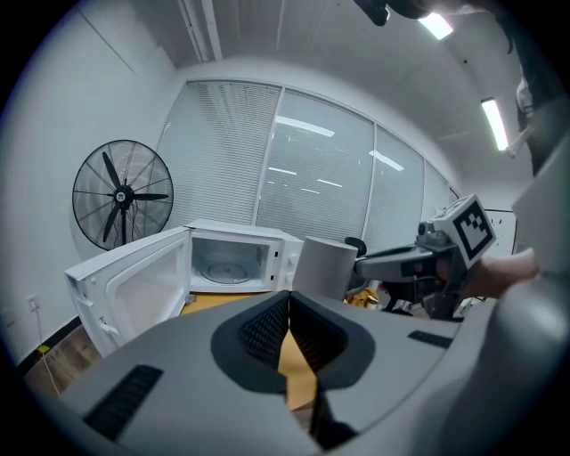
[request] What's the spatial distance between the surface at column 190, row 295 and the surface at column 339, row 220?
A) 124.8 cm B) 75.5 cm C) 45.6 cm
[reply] A) 124.8 cm
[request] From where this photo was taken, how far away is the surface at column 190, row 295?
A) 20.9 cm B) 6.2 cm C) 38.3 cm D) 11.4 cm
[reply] C) 38.3 cm
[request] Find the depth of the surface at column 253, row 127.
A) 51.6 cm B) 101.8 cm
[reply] B) 101.8 cm
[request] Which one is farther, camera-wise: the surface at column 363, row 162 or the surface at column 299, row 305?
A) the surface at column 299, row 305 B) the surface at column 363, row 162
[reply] B) the surface at column 363, row 162
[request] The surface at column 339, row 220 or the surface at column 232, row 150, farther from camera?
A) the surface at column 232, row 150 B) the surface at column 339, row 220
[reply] B) the surface at column 339, row 220
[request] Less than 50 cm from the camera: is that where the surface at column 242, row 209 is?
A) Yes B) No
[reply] B) No
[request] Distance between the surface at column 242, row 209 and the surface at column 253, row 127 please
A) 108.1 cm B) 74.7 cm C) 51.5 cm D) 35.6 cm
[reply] B) 74.7 cm
